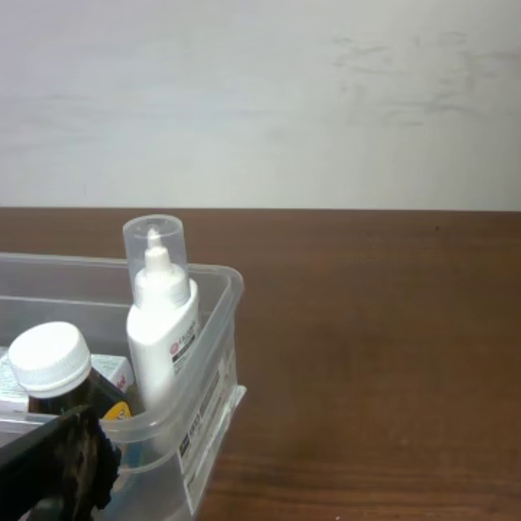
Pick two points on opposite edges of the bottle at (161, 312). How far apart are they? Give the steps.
Physical size ≈ 3.5 cm
Endpoints: (130, 314), (197, 311)
Size in pixels = √((197 - 130)² + (314 - 311)²) = 67 px
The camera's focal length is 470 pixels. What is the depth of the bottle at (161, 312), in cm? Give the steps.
Depth = focal length · physical size / size in pixels = 470 · 3.5 / 67 = 24.6 cm
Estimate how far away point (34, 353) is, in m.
0.217
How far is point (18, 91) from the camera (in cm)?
57.4
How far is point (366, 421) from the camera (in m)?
0.313
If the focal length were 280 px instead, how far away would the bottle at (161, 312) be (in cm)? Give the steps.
Depth = focal length · physical size / size in pixels = 280 · 3.5 / 67 = 14.6 cm
